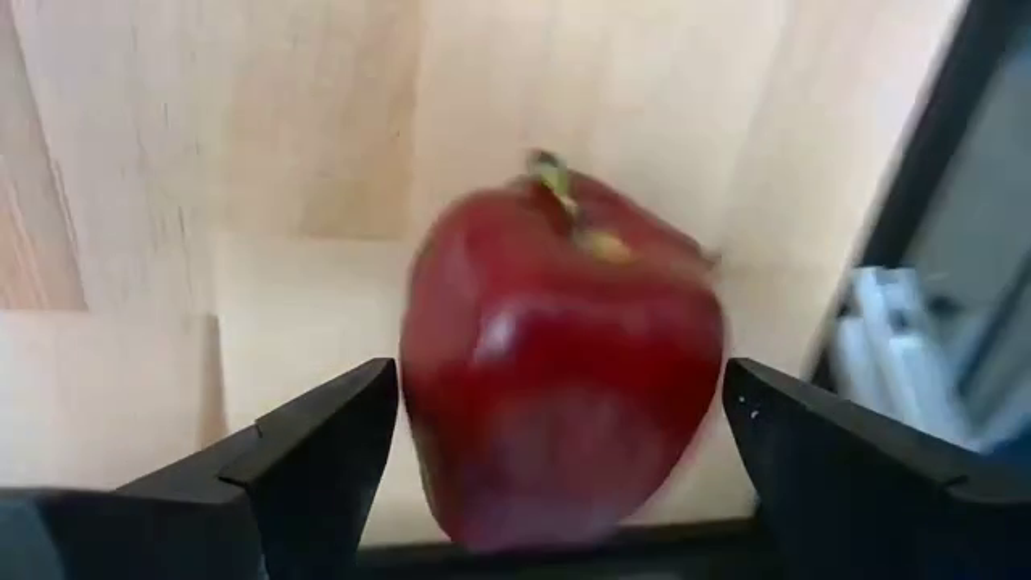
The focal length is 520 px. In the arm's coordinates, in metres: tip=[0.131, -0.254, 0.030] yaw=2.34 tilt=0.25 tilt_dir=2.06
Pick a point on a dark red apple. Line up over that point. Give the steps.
Dark red apple: at (556, 363)
Going straight down, the gripper lands at: (516, 297)
Error right in the image ≈ -0.008 m (measured in the arm's xy plane; from this camera angle, the point appears right of the landing spot)
Error up in the image ≈ 0.016 m (measured in the arm's xy plane; from this camera angle, the point appears below the landing spot)
Image right, in the arm's axes = (cos(yaw), sin(yaw)) = (cos(2.34), sin(2.34)) = (-0.696, 0.718)
Image up, in the arm's axes = (-sin(yaw), cos(yaw)) = (-0.718, -0.696)
Move = error right × image right + error up × image up = -0.008 × (-0.696, 0.718) + 0.016 × (-0.718, -0.696) = (-0.006, -0.017) m
New position = tip + move = (0.131, -0.254) + (-0.006, -0.017) = (0.125, -0.271) m
Distance to move = √((-0.006)² + (-0.017)²) = 0.018 m
Lined up already (within 0.02 m)? 0.018 < 0.02, so yes
